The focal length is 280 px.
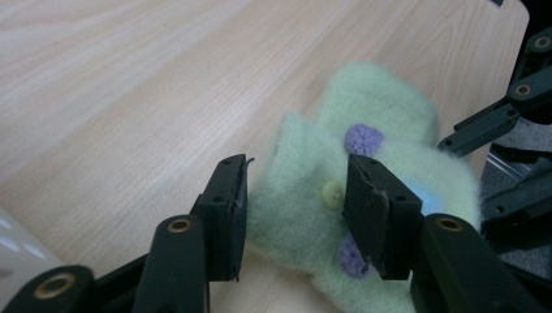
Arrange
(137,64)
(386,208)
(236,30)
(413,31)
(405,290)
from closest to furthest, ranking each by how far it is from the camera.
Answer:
1. (386,208)
2. (405,290)
3. (137,64)
4. (236,30)
5. (413,31)

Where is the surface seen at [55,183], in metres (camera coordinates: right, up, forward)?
(-0.091, -0.011, 0.116)

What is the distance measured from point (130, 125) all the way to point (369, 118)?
4.68 inches

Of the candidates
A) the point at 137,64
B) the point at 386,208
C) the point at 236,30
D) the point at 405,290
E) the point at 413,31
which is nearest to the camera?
the point at 386,208

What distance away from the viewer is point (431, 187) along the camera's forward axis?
0.11 meters

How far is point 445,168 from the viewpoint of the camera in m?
0.12

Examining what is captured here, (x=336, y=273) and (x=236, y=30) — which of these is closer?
(x=336, y=273)

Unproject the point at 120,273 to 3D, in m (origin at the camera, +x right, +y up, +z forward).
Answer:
(-0.034, -0.026, 0.062)

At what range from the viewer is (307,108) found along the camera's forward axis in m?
0.17

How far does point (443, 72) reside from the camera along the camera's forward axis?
218mm

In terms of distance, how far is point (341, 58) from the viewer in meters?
0.19

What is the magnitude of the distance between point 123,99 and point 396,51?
18.9 cm

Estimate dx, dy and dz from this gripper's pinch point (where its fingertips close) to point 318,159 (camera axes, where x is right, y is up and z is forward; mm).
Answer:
(7, 6, 0)

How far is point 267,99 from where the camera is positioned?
16.3cm

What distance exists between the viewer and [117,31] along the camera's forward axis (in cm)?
15.3

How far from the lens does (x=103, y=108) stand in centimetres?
13.4

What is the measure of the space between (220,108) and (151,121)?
35 millimetres

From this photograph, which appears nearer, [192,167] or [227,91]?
[192,167]

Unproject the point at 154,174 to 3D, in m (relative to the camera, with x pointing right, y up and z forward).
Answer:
(-0.055, -0.008, 0.128)

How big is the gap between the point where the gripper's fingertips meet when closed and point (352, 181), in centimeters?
2.6

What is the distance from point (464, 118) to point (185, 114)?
0.19 metres

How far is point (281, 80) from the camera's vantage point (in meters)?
0.17

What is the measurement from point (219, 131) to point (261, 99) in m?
0.03

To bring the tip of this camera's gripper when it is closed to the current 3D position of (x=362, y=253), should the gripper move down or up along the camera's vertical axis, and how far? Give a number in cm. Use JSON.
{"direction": "down", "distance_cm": 2.2}

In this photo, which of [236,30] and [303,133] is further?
[236,30]

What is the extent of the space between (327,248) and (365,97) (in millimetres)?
84

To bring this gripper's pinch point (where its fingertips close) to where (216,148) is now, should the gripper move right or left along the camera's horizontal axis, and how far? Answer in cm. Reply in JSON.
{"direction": "left", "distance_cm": 3.9}
